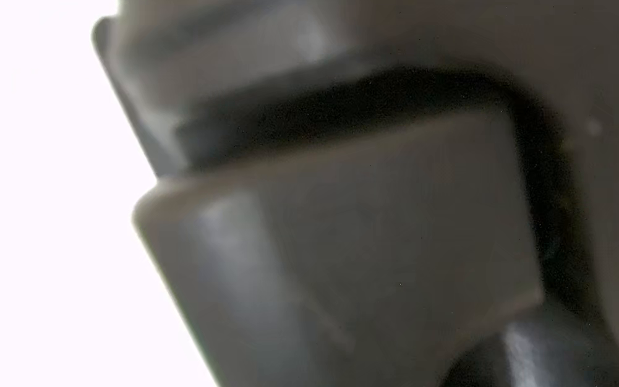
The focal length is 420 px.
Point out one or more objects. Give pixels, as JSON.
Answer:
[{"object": "moulded handle", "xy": [336, 264]}]

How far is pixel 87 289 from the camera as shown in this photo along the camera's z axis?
0.256 metres

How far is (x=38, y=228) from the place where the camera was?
24.8 cm

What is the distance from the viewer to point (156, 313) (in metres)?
0.261

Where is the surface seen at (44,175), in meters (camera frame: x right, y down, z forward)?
(-0.123, -0.007, 0.242)

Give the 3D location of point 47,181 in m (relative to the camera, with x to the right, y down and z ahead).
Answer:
(-0.122, -0.004, 0.242)

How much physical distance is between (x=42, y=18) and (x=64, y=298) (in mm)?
130

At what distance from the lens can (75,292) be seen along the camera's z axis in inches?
10.11

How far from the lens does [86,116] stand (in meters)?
0.235

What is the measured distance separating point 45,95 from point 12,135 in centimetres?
2.4

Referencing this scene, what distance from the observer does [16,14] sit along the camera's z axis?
22.5 centimetres

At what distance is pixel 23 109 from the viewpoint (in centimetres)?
23.4

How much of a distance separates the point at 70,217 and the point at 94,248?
18 millimetres

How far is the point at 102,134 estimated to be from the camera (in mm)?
237
